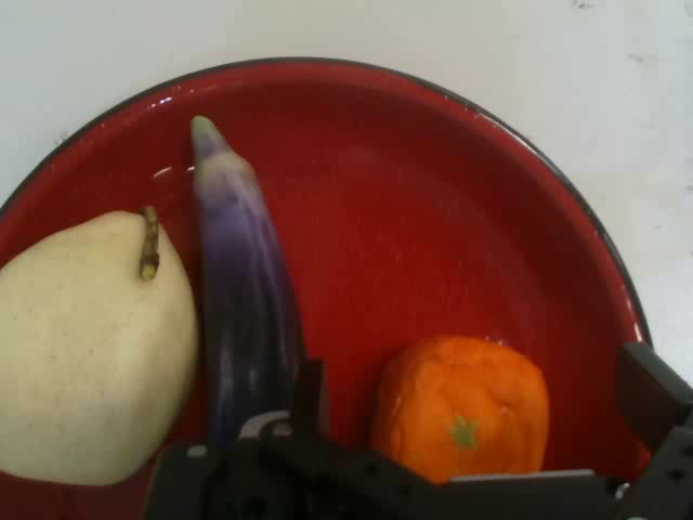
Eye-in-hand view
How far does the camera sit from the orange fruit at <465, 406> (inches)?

7.7 inches.

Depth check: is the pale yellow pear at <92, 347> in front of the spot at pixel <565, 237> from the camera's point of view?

Yes.

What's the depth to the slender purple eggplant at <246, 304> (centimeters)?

22.0 centimeters.

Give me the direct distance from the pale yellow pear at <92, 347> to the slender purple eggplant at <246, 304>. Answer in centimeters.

5.0 centimeters.

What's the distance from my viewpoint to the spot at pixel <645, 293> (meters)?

0.249 meters.

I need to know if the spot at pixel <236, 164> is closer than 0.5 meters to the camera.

Yes.

